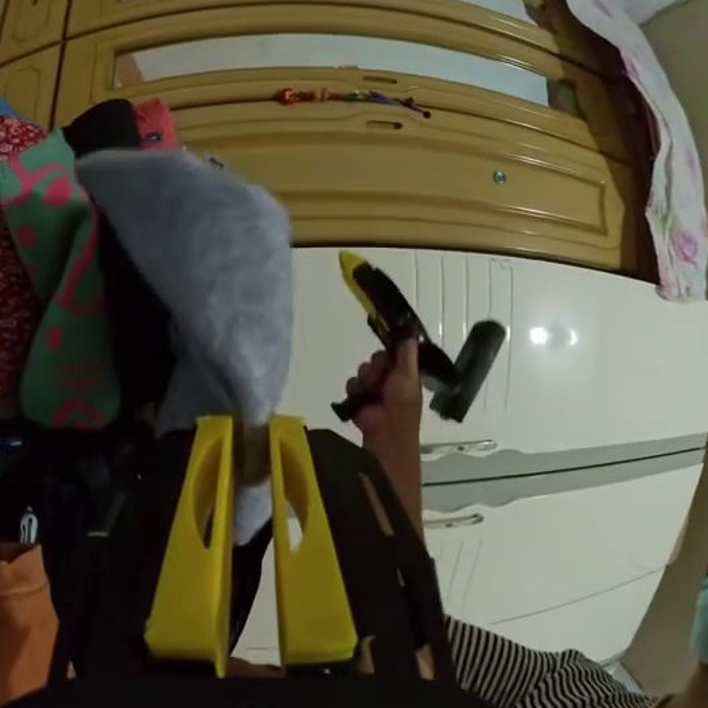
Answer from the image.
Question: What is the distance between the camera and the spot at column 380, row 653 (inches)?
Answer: approx. 2.2 inches

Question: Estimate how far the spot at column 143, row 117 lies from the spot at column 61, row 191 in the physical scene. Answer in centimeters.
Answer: approx. 19.7 centimeters

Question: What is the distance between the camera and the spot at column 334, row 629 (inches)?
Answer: approx. 2.3 inches

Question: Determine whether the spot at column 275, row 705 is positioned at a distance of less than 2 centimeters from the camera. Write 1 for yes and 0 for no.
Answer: 0

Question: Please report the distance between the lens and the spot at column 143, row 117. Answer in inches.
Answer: approx. 16.9 inches

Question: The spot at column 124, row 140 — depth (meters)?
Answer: approx. 0.377 meters

